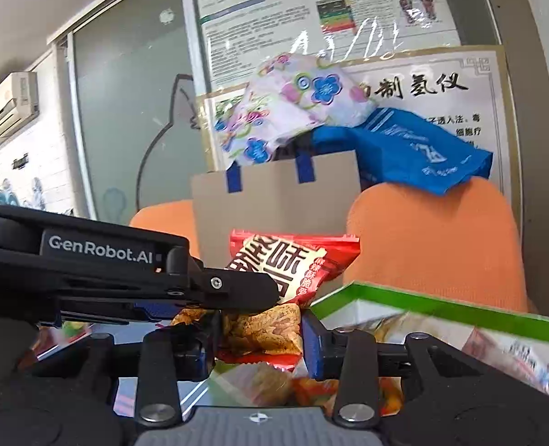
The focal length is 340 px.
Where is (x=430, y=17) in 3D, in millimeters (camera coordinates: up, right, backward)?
(568, 433, -739)

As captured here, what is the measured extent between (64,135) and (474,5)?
170.9cm

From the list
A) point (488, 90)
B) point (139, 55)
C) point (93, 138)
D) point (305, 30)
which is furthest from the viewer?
point (93, 138)

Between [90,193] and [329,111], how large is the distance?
1149 millimetres

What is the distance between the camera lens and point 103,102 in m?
1.248

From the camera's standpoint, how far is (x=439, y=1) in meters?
0.713

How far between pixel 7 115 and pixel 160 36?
1060 millimetres

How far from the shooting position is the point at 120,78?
3.892 ft

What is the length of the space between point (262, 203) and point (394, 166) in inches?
12.67

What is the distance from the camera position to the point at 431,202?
592 millimetres

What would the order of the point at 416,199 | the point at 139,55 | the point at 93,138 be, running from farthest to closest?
the point at 93,138 > the point at 139,55 > the point at 416,199

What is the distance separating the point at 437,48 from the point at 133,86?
1.077 m

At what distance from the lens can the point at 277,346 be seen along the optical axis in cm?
13.0

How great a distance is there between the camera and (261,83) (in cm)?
89.4

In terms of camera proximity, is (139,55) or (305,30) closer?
(305,30)

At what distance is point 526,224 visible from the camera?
0.779m

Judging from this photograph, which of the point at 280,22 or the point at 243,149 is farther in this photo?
the point at 280,22

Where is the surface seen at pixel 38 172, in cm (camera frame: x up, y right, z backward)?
(29.0, -129.3, -153.1)

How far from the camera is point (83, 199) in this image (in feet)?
4.654

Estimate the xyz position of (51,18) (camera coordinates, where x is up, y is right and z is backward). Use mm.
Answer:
(930, -982, -1066)

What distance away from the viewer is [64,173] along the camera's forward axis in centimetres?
143.7

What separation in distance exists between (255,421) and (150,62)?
4.362 ft

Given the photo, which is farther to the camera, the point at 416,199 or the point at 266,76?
the point at 266,76
